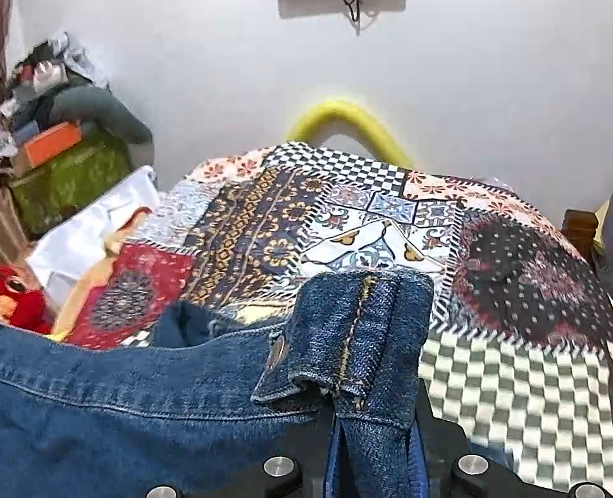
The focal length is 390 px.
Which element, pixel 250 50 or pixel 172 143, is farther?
pixel 172 143

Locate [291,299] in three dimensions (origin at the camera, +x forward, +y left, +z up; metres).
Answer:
(0.412, 0.016, -0.053)

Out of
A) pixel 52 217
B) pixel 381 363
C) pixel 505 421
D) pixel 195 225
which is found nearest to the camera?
pixel 381 363

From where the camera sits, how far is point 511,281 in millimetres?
407

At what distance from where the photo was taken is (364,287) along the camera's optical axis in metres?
0.121

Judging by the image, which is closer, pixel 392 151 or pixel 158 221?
pixel 158 221

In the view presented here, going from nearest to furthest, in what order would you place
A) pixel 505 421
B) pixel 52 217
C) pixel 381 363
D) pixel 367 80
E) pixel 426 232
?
pixel 381 363
pixel 505 421
pixel 426 232
pixel 367 80
pixel 52 217

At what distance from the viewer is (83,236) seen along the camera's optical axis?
83.6 cm

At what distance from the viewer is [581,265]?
466 millimetres

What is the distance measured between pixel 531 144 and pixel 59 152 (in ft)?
5.792

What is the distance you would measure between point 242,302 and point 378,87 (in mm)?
1054

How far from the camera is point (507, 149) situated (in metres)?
1.190

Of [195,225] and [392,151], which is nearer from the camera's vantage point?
[195,225]

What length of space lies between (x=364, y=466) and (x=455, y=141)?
4.368ft

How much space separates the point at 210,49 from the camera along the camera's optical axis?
1.332 metres

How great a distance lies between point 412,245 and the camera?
1.677 ft

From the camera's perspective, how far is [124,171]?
1.679 metres

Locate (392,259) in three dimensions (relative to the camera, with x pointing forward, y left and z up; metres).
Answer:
(0.495, -0.111, -0.013)

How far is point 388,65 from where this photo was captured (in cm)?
117.9

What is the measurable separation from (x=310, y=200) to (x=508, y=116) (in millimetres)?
931

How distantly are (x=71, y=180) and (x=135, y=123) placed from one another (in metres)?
0.366

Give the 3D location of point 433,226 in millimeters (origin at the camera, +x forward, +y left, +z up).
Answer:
(527, -178, 33)

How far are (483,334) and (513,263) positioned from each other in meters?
0.141
